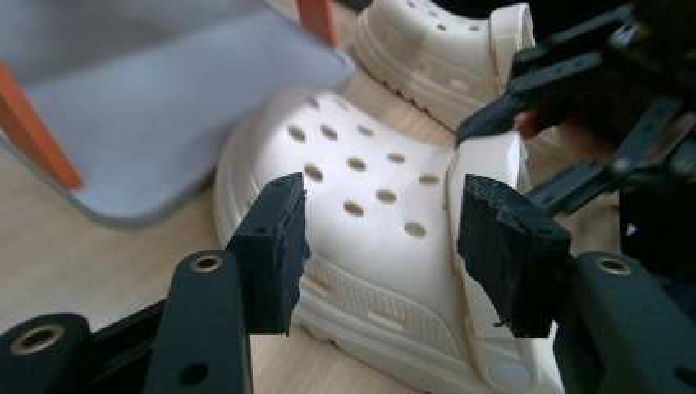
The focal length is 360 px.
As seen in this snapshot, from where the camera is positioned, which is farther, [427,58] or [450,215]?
[427,58]

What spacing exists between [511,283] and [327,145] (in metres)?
0.108

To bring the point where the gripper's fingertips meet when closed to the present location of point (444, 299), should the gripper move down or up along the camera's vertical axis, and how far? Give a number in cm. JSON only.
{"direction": "down", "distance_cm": 3.4}

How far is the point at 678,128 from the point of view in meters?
0.166

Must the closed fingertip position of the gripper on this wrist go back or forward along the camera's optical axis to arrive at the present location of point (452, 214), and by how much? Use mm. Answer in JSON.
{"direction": "forward", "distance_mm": 28}

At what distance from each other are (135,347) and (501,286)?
0.077m

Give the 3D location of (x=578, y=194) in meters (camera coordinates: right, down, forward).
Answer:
(0.104, -0.001, 0.158)

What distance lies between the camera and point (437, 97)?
32.6 centimetres

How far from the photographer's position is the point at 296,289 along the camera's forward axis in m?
0.090

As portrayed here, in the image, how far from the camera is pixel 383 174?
0.164m

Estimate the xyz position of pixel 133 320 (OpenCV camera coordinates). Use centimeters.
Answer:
(-4.0, 2.3, 6.6)

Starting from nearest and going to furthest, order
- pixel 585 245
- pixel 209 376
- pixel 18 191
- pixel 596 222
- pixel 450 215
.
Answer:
1. pixel 209 376
2. pixel 450 215
3. pixel 18 191
4. pixel 585 245
5. pixel 596 222

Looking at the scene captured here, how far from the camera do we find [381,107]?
1.038 feet

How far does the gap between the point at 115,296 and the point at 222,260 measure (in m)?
0.118

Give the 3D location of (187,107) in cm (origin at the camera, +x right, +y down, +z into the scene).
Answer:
(-10.0, -5.6, 22.3)

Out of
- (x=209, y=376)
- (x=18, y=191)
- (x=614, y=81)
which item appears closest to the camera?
(x=209, y=376)

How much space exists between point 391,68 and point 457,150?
182 mm

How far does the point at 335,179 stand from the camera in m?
0.158

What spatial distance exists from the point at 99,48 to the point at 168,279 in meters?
0.161

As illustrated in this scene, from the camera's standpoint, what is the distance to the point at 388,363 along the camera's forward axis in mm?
165

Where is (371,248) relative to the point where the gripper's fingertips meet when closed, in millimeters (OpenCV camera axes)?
(0, 15, 34)

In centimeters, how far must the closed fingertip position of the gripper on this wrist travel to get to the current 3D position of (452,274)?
4.9

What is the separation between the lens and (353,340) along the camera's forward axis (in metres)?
0.162

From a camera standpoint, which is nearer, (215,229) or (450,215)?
(450,215)

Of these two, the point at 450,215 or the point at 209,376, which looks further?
the point at 450,215

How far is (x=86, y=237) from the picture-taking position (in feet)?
0.538

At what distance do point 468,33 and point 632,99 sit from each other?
0.499ft
